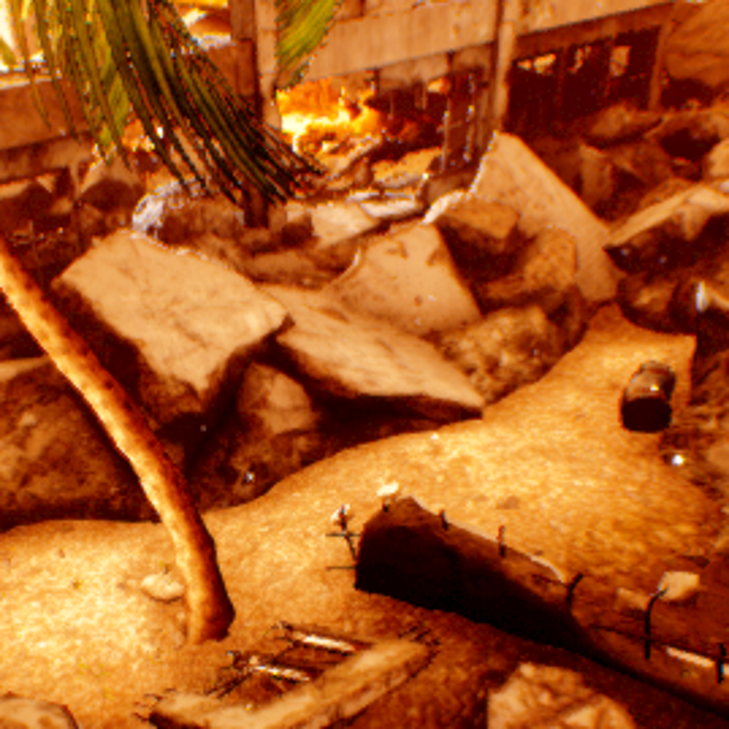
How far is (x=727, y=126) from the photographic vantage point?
1832cm

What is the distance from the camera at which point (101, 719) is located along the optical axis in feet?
23.6

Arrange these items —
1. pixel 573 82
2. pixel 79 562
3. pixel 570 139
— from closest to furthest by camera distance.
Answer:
pixel 79 562 < pixel 570 139 < pixel 573 82

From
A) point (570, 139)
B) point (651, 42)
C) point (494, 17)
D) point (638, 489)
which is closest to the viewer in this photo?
point (638, 489)

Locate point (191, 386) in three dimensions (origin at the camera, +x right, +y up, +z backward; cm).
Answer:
(-197, -26, -965)

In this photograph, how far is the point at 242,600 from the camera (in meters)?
8.35

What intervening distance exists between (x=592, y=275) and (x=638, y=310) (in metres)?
1.08

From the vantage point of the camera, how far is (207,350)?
10193 millimetres

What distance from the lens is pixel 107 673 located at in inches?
280

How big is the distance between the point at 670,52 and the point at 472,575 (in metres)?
18.5

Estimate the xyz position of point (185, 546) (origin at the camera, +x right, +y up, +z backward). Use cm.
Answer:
(-160, -162, -745)

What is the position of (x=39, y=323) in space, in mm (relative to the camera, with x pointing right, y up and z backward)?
(-2600, 322, -6736)

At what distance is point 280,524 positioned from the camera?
366 inches

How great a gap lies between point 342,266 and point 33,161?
4.93 metres

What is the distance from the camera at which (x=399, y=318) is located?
511 inches

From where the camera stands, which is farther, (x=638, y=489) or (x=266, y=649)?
(x=638, y=489)

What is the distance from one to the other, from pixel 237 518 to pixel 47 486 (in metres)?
2.51

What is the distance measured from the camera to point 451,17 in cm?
1558

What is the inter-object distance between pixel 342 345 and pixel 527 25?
808cm

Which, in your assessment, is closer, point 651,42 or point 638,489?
point 638,489

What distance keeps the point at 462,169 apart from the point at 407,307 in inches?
191

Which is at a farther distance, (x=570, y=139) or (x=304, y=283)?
(x=570, y=139)

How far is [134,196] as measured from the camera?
17.7 m
